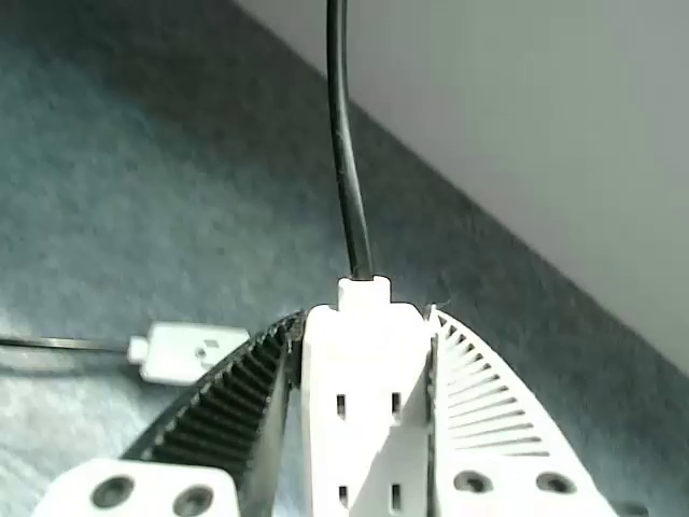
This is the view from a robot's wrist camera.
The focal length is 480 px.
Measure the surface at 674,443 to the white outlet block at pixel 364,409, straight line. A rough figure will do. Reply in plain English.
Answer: Around 0.36 m.
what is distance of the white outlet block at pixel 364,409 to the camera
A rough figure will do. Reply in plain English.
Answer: Roughly 0.11 m.
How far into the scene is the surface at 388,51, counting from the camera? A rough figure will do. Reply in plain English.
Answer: 0.31 m from the camera.
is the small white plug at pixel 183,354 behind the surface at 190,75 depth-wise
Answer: no
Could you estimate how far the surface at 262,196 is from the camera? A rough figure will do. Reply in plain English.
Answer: About 0.31 m from the camera.
